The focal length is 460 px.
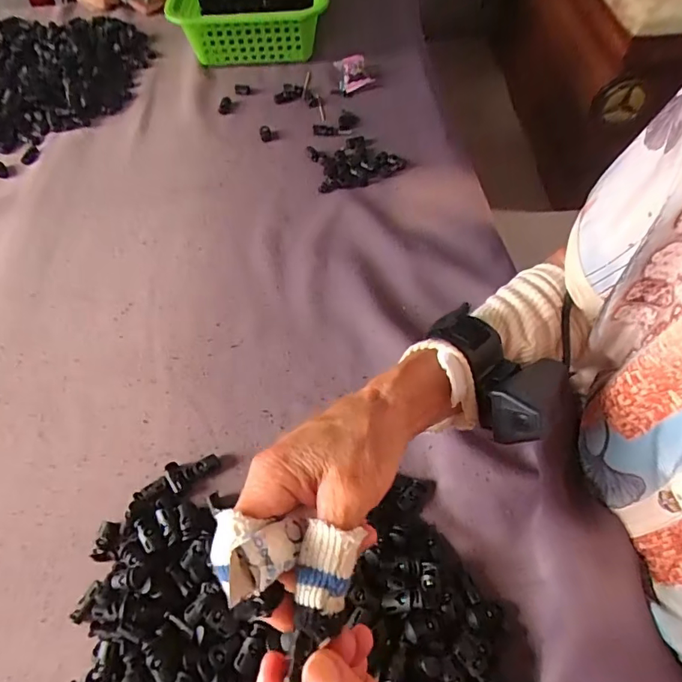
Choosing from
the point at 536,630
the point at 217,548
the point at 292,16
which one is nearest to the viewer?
the point at 217,548

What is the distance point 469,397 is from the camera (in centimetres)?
28.5

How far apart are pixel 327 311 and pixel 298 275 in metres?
0.056

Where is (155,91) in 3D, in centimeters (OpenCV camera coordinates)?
(-25.7, -34.5, 64.2)

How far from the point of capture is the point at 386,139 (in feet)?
1.936

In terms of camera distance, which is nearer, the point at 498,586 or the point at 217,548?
the point at 217,548

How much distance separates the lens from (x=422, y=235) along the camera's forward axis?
1.676 feet

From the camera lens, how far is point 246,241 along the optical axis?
0.510m

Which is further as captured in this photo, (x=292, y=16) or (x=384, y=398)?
(x=292, y=16)

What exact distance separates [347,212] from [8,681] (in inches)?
18.87

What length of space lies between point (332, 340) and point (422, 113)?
0.370 m

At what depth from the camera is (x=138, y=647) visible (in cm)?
29.6

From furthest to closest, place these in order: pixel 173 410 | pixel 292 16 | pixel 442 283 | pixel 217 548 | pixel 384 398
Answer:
pixel 292 16, pixel 442 283, pixel 173 410, pixel 384 398, pixel 217 548

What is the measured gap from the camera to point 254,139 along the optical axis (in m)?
0.597

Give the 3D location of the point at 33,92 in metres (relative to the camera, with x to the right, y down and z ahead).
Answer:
(-0.404, -0.326, 0.610)

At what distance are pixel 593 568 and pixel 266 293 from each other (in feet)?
1.153

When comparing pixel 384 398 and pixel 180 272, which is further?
pixel 180 272

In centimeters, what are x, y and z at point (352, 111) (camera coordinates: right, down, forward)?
(1.5, -30.9, 62.6)

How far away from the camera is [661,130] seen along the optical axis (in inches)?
10.38

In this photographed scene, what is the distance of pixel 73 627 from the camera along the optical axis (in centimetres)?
32.2

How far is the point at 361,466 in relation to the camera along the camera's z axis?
215 millimetres

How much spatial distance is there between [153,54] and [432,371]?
0.722 m

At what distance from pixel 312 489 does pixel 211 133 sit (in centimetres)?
53.0
